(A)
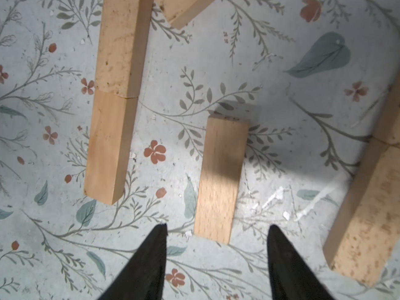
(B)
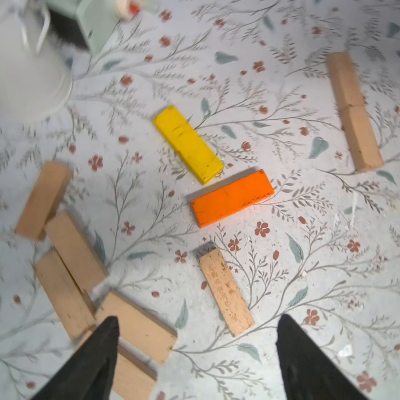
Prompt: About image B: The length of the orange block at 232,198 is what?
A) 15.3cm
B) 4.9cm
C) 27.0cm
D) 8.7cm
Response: D) 8.7cm

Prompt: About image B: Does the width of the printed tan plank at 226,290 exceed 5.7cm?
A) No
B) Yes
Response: A) No

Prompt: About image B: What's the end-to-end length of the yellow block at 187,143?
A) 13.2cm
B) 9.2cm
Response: B) 9.2cm

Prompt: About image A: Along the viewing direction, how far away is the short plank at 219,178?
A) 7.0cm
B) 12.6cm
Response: B) 12.6cm

